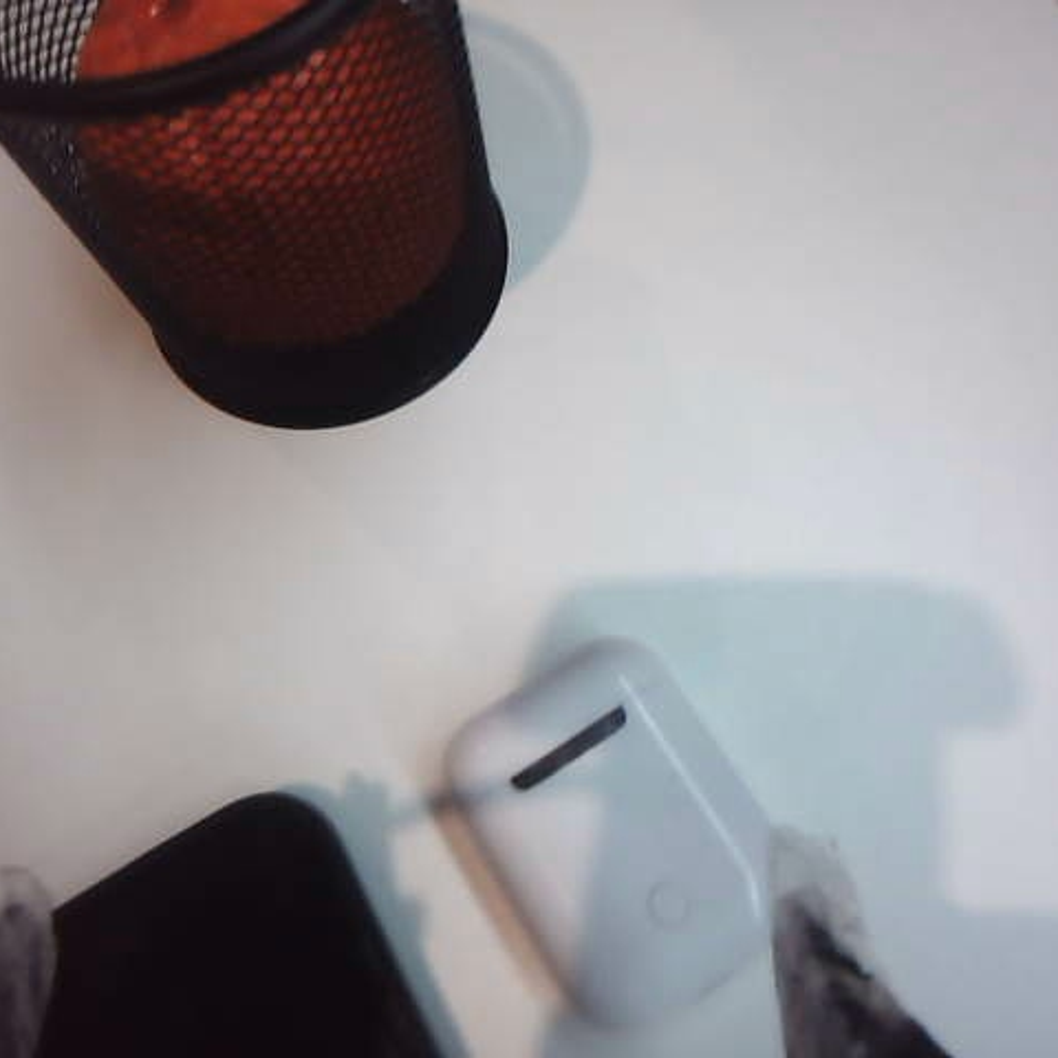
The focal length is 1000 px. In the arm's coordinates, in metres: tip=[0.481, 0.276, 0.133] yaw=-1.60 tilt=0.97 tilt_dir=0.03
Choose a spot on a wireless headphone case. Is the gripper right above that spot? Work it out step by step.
Wireless headphone case: pixel (616, 825)
Where the gripper would land: (495, 943)
Gap right in the image ≈ 0.021 m
Gap up in the image ≈ 0.019 m
Image right, in the arm's axes = (cos(yaw), sin(yaw)) = (cos(-1.60), sin(-1.60)) = (-0.029, -1.000)
Image up, in the arm's axes = (-sin(yaw), cos(yaw)) = (1.000, -0.029)
Move = gap right × image right + gap up × image up = 0.021 × (-0.029, -1.000) + 0.019 × (1.000, -0.029) = (0.018, -0.022) m
Target = tip + move = (0.481, 0.276) + (0.018, -0.022) = (0.499, 0.254) m
Distance to move = √(0.018² + (-0.022)²) = 0.028 m
Lined up (within 0.02 m)? 0.028 ≥ 0.02, so no
